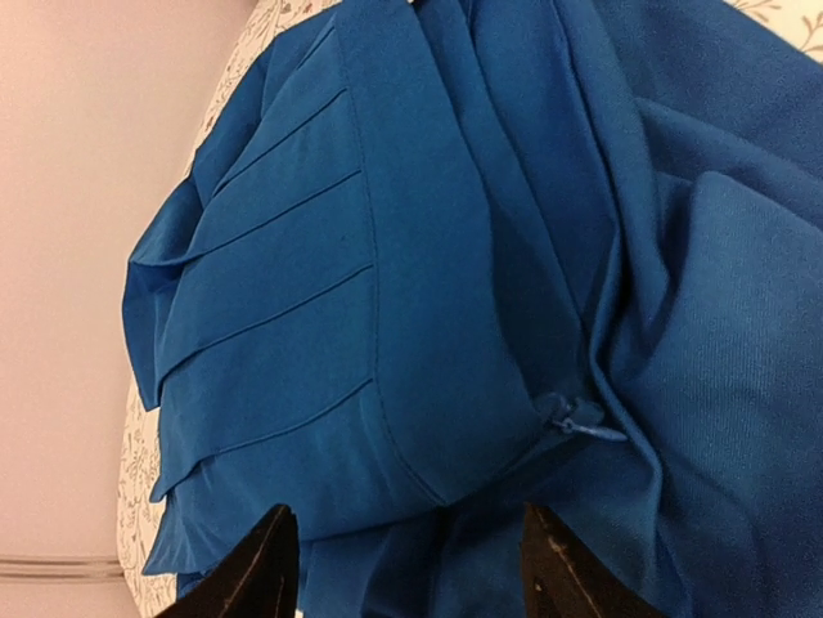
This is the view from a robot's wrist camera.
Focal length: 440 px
Please say distance from gripper finger tip until the blue cloth seen at (464, 225).
(a) 0.06 m
(b) 0.08 m

(b) 0.08 m

